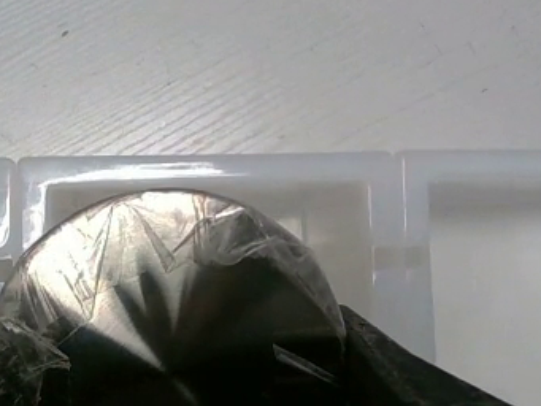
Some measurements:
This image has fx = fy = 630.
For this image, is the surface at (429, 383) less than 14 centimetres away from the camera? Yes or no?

Yes.

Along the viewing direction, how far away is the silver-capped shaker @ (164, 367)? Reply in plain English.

The silver-capped shaker @ (164, 367) lies at roughly 9.8 centimetres from the camera.

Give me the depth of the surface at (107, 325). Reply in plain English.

The surface at (107, 325) is at a depth of 9.8 centimetres.

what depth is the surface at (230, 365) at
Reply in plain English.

Measured from the camera, the surface at (230, 365) is 10.0 centimetres away.

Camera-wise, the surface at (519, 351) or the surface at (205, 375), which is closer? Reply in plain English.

Between the surface at (519, 351) and the surface at (205, 375), the one closer to the camera is the surface at (205, 375).

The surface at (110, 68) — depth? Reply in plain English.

The z-distance from the camera to the surface at (110, 68) is 27.3 centimetres.

